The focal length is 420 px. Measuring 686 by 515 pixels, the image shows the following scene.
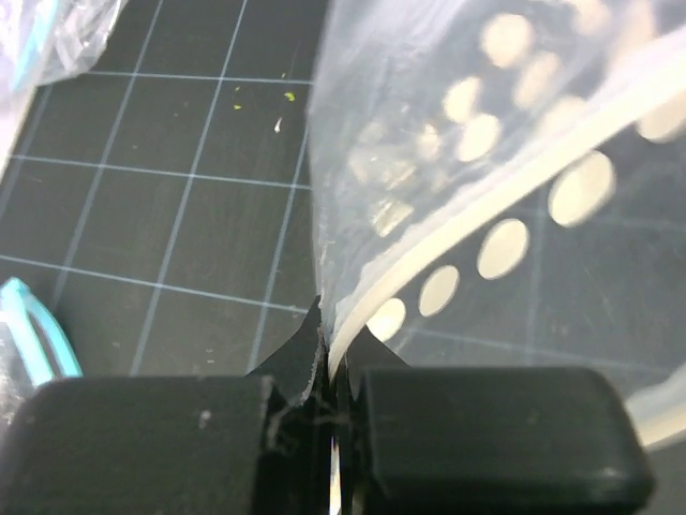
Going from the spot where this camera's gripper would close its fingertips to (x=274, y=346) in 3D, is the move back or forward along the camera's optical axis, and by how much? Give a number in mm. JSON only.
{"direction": "forward", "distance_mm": 190}

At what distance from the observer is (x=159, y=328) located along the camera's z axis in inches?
14.23

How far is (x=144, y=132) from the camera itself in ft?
1.38

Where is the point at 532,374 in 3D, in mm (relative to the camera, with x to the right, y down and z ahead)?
(16, 10, 35)

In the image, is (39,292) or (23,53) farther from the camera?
(23,53)

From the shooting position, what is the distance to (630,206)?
0.32 meters

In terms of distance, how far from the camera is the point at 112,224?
1.307 ft

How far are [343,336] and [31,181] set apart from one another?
1.531ft

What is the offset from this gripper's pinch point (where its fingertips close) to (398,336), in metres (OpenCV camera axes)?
(0.045, 0.041, 0.175)

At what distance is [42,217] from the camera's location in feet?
1.36

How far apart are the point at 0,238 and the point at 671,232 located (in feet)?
1.97

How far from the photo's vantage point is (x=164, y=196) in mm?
396

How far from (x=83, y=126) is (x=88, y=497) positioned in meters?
0.51

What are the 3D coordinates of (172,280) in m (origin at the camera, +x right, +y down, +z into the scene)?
(-0.152, 0.018, 0.371)

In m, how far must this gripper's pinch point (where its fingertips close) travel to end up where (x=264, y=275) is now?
0.22

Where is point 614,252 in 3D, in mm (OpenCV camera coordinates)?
(205, -5, 316)

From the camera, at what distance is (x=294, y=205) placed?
369mm

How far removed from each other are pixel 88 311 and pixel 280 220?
194 millimetres

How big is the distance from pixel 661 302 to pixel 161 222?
0.41 metres

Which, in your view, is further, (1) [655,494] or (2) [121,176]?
(2) [121,176]

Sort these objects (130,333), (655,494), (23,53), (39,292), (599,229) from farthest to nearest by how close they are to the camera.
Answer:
(23,53) > (39,292) > (130,333) > (599,229) > (655,494)

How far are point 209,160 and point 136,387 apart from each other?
0.39 metres

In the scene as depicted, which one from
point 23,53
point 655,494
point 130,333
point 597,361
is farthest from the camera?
point 23,53

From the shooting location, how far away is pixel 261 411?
0.04 metres

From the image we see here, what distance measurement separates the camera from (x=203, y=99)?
418 mm

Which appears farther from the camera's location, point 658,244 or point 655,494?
point 658,244

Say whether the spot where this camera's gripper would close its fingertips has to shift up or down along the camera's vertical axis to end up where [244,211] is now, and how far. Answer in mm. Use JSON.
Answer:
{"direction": "up", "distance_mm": 61}
